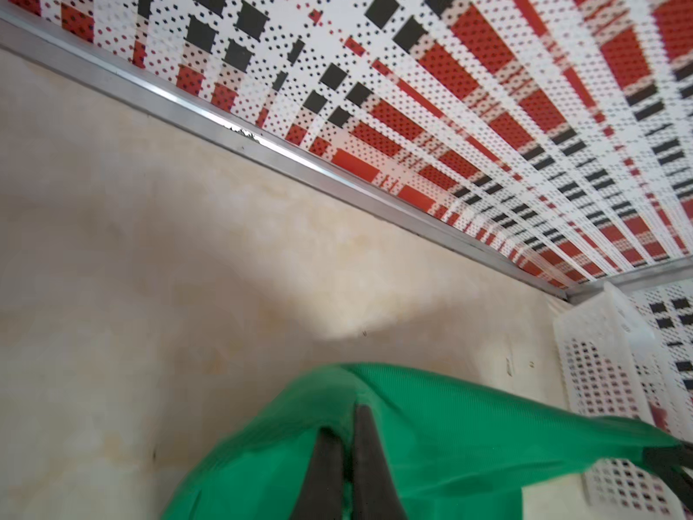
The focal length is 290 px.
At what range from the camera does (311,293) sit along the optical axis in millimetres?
261

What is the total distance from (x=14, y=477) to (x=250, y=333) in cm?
12.2

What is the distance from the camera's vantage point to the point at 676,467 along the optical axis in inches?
8.29

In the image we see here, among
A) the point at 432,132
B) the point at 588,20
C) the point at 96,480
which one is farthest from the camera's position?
the point at 432,132

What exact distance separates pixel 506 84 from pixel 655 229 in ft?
1.51

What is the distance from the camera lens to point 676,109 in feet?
1.00

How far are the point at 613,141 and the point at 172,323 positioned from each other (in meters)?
0.49

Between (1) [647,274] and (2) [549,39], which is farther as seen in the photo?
(1) [647,274]

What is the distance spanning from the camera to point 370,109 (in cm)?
31.0

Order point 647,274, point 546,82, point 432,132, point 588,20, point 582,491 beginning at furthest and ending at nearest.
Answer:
1. point 647,274
2. point 582,491
3. point 432,132
4. point 546,82
5. point 588,20

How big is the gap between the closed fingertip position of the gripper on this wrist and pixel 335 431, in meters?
0.02

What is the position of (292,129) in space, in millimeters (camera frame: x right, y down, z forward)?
(-60, -137, 326)

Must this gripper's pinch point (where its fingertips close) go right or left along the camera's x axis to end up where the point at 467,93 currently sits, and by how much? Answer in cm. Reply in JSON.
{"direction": "right", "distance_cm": 12.1}

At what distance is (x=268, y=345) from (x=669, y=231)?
698 millimetres

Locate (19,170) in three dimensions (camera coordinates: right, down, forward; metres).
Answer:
(-0.190, -0.049, 0.169)

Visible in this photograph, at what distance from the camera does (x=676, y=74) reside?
0.883 feet

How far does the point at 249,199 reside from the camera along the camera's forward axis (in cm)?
25.3

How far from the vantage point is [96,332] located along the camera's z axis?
166 millimetres

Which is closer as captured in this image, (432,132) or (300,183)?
(300,183)

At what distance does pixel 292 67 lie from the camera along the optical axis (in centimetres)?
26.8

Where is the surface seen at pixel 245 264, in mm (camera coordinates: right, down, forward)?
(-80, 4, 233)

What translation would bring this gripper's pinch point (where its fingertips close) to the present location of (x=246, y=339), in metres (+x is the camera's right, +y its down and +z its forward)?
(-0.072, 0.004, 0.120)

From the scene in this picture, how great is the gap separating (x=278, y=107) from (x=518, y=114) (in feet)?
0.84

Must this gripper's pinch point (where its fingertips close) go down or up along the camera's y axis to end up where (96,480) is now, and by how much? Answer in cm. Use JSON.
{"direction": "down", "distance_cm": 5.4}

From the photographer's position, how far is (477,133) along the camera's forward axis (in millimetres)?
339

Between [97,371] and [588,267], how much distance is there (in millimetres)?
811

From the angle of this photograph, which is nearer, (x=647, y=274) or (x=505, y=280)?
(x=505, y=280)
